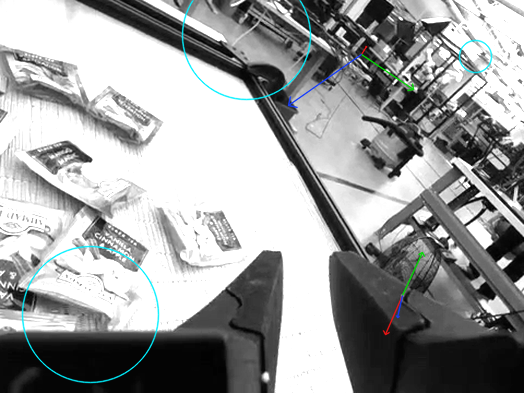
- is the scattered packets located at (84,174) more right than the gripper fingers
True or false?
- false
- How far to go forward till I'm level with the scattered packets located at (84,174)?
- 15.7 centimeters
